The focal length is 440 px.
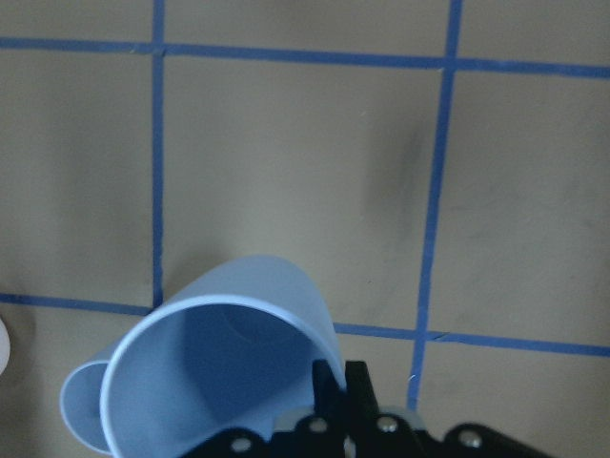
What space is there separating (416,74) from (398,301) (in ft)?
0.637

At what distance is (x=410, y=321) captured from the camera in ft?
1.312

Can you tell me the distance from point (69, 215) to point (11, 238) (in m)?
0.063

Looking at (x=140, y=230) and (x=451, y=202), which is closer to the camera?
(x=451, y=202)

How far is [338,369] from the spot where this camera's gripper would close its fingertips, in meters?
0.025

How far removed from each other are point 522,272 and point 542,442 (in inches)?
6.59

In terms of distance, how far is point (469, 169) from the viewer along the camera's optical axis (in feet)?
1.216

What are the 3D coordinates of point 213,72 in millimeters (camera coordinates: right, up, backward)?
(-78, 132, -372)

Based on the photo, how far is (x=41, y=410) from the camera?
44.7 cm

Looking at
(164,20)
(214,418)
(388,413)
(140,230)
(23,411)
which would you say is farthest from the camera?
(23,411)

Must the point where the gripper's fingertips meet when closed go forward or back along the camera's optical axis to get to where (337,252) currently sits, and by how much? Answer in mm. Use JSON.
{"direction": "forward", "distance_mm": 233}

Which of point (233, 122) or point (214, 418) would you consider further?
point (233, 122)

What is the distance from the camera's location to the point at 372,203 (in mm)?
383

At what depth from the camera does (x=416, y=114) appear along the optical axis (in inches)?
14.41

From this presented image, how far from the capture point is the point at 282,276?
22.1cm

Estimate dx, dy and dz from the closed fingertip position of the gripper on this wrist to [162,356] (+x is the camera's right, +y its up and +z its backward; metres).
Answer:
(-0.069, 0.007, -0.016)

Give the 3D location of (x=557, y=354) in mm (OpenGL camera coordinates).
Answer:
(224, -112, -395)

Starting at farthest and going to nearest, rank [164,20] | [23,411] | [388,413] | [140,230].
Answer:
1. [23,411]
2. [140,230]
3. [164,20]
4. [388,413]

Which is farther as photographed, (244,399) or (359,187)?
(359,187)

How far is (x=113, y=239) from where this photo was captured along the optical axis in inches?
16.02

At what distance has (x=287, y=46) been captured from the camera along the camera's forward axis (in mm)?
363

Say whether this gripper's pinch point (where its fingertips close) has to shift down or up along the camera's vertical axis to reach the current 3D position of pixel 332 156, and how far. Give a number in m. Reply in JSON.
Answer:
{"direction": "up", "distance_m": 0.119}

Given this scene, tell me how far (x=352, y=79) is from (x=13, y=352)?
16.36 inches

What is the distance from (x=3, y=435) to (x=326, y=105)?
0.468 meters

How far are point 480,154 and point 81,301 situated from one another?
1.264 ft

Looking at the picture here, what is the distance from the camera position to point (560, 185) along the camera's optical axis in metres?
0.368

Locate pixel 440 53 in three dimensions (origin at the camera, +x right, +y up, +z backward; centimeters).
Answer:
(10.7, 14.1, -35.6)
